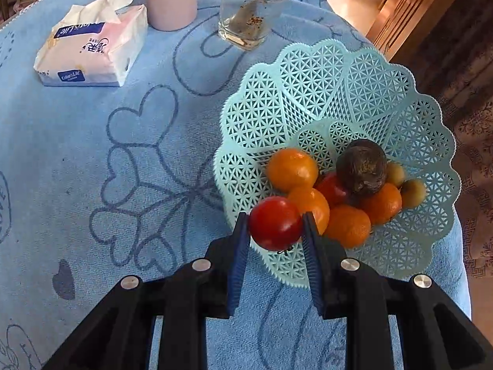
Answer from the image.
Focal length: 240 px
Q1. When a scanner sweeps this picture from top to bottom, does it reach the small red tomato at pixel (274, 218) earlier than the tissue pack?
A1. no

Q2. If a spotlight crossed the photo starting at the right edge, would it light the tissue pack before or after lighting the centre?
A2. after

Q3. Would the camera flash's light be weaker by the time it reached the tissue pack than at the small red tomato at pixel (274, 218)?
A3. yes

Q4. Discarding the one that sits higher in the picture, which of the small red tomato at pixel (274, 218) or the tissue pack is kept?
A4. the small red tomato

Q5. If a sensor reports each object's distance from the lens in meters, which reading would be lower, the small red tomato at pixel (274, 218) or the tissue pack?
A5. the small red tomato

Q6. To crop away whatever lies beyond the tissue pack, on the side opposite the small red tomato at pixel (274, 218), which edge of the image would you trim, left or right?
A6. left

